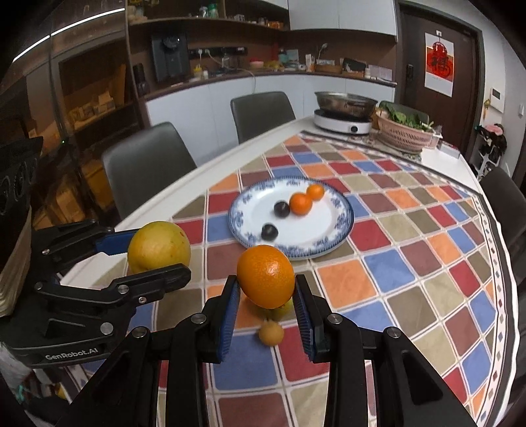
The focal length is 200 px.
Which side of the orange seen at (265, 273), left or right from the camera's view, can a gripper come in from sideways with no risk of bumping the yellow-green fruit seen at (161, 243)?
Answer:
Right.
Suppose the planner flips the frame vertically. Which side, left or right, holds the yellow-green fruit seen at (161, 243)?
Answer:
Left.
